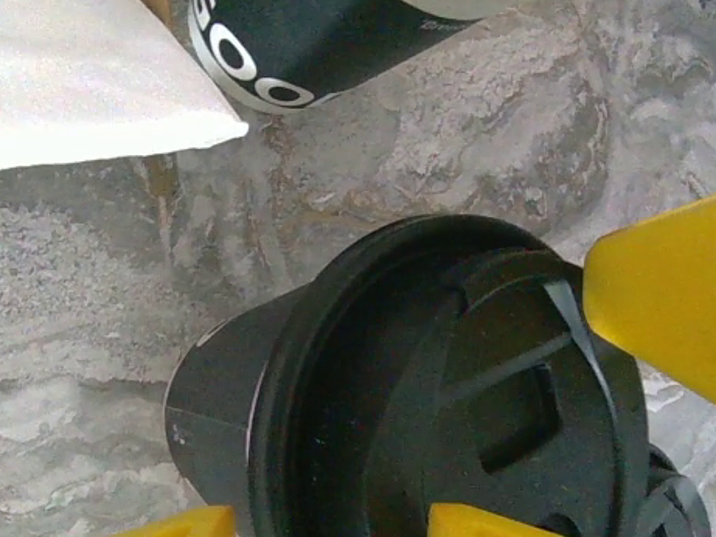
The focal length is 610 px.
Q: Is the surface at (441,270) nearer to the camera than the surface at (581,151), or the other way round?
A) the surface at (441,270)
B) the surface at (581,151)
A: A
Q: Seen from the camera, which is farther off, the surface at (521,92) or the surface at (14,309)?
A) the surface at (14,309)
B) the surface at (521,92)
A: B
Q: Which one is more in the foreground, the surface at (87,461) or the surface at (550,152)?
A) the surface at (87,461)
B) the surface at (550,152)
A: A
Q: Find the distance between the surface at (87,495) and the camera.
A) 0.174 m
B) 0.036 m
C) 0.017 m
D) 0.080 m
A: A
Q: Kindly provide the distance between the surface at (581,151) and the surface at (550,152).
A: 0.025 m
